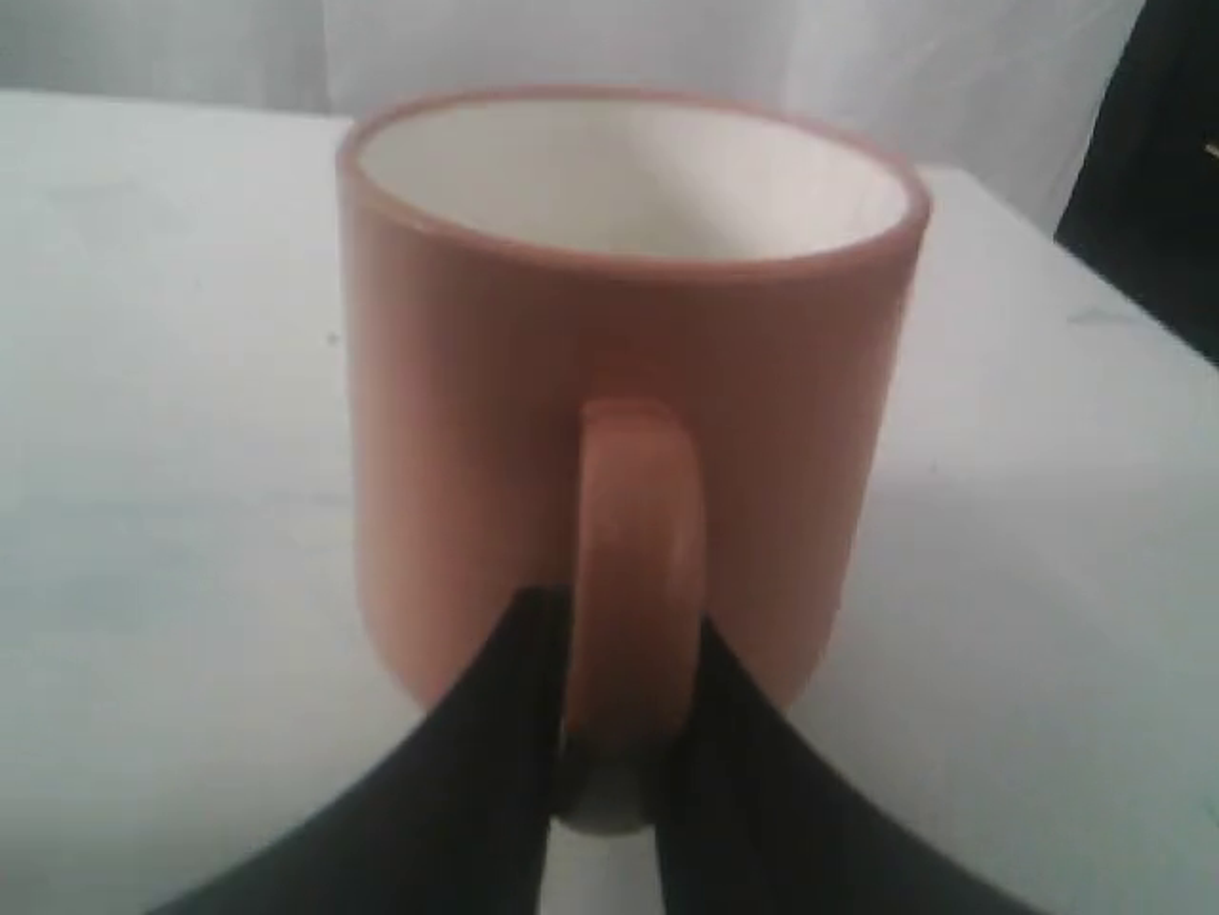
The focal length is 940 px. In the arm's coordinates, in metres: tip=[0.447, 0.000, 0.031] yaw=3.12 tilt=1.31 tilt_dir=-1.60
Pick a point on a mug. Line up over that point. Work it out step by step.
Mug: pixel (581, 370)
Going straight down, the gripper lands at: (582, 835)
Error right in the picture ≈ -0.005 m
Error up in the picture ≈ 0.009 m
Picture right, in the arm's axes = (cos(yaw), sin(yaw)) = (cos(3.12), sin(3.12)) = (-1.000, 0.022)
Picture up, in the arm's axes = (-sin(yaw), cos(yaw)) = (-0.022, -1.000)
Move = error right × picture right + error up × picture up = -0.005 × (-1.000, 0.022) + 0.009 × (-0.022, -1.000) = (0.005, -0.009) m
Target = tip + move = (0.447, 0.000) + (0.005, -0.009) = (0.452, -0.009) m
Length of the move = √(0.005² + (-0.009)²) = 0.010 m
Already lined up (within 0.02 m)? 0.010 < 0.02, so yes
